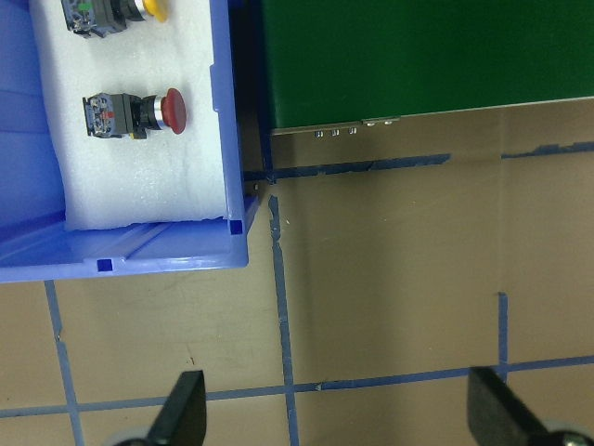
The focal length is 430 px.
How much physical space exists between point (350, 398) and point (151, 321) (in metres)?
0.235

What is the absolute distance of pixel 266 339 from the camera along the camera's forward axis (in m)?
0.468

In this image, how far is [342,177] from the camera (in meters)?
0.438

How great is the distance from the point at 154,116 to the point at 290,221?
0.165 m

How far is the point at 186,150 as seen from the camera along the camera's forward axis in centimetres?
39.7

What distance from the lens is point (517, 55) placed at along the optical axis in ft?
1.150

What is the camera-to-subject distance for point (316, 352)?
0.472 metres

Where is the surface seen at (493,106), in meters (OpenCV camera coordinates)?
(0.160, -0.098, 0.355)

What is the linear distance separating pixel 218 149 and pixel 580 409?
0.501 metres

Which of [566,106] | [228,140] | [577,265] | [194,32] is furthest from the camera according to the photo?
[577,265]

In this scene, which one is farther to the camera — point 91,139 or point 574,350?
point 574,350

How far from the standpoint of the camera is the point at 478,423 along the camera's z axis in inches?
5.37

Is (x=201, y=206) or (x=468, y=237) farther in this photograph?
(x=468, y=237)

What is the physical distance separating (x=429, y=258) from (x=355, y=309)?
9.6cm

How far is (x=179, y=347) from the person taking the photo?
1.529 feet

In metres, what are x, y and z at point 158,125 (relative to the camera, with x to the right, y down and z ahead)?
(-0.120, -0.084, 0.367)

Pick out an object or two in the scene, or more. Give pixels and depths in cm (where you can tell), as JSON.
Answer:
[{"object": "red button", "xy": [172, 110], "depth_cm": 36.2}, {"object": "yellow button", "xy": [153, 10]}]

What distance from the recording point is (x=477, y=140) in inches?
17.15
